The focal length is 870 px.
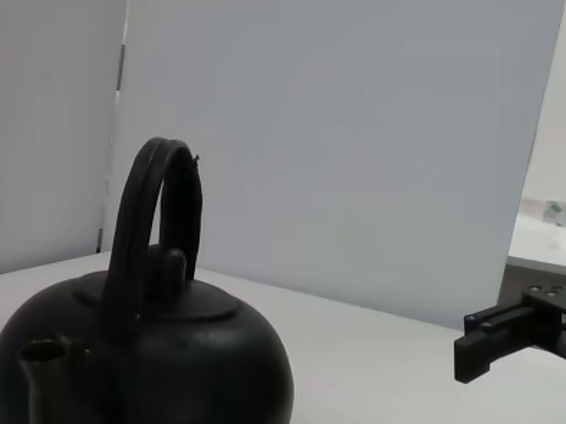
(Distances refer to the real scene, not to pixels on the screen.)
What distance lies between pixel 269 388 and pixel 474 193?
45.1cm

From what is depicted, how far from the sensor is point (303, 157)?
0.80 metres

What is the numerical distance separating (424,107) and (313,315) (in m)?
0.20

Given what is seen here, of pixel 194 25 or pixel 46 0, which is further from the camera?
pixel 194 25

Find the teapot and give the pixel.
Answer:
(141, 400)

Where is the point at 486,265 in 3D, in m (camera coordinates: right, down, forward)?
(0.178, 0.047, 0.762)

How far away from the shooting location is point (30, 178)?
28.78 inches

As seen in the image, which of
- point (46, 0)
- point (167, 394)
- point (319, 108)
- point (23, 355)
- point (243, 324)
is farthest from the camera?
point (319, 108)

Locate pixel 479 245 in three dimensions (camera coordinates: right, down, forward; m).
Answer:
(0.172, 0.029, 0.763)

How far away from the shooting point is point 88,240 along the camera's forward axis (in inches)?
32.89

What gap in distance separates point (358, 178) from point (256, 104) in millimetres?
116

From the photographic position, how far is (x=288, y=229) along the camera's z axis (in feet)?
2.66

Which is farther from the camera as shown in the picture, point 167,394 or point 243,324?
point 243,324

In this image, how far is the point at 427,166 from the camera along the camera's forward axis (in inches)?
30.24

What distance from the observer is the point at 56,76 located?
2.421 ft

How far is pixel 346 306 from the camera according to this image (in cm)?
78.2

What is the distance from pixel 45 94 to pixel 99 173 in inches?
4.82

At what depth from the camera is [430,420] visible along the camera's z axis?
20.48 inches
